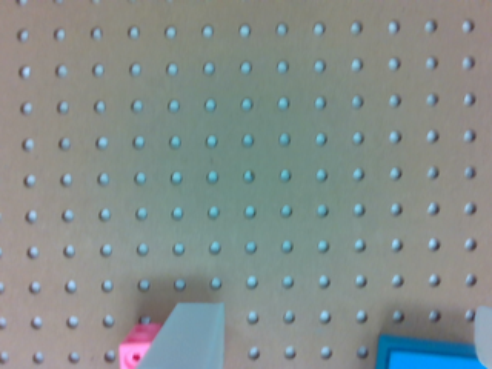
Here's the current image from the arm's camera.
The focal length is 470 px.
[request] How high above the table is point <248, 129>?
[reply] Its height is 0 mm.
